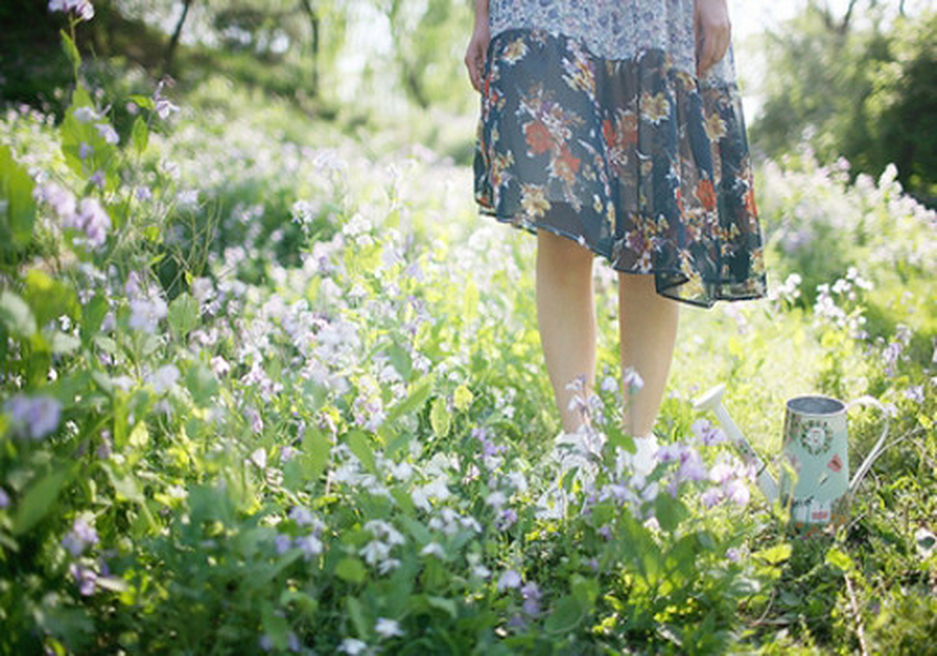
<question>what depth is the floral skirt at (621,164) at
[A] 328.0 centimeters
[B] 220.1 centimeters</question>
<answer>B</answer>
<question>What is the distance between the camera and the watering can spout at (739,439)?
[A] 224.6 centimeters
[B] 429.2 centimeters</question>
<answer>A</answer>
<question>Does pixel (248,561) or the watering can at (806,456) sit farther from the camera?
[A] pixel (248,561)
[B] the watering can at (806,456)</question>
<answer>B</answer>
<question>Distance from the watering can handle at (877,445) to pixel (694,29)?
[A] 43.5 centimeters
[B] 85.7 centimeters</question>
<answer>B</answer>
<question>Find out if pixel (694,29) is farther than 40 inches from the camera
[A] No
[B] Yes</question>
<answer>B</answer>
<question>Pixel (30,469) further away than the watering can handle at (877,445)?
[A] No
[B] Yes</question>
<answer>A</answer>
